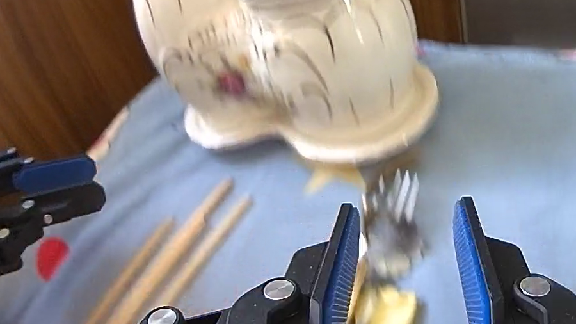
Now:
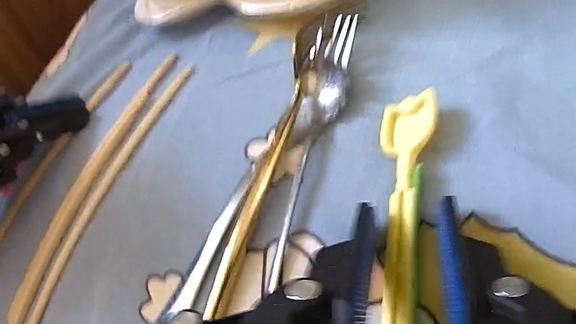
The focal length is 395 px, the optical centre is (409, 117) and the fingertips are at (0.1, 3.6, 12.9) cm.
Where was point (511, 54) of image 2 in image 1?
[553, 211]
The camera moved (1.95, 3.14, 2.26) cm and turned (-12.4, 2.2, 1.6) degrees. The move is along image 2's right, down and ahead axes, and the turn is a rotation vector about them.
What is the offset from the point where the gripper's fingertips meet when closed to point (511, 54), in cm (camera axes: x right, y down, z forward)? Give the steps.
In image 1: (553, 211)
Lens distortion: too large to triangulate
Estimated depth: about 16.9 cm
Right of the camera: about 4.5 cm
Down from the camera: about -2.8 cm
Offset = (right, down, depth) - fingertips = (4.5, -2.8, 16.9) - (0.1, 3.6, 12.9) = (4.4, -6.4, 4.0) cm
Would the fingertips close on that exact spot? no
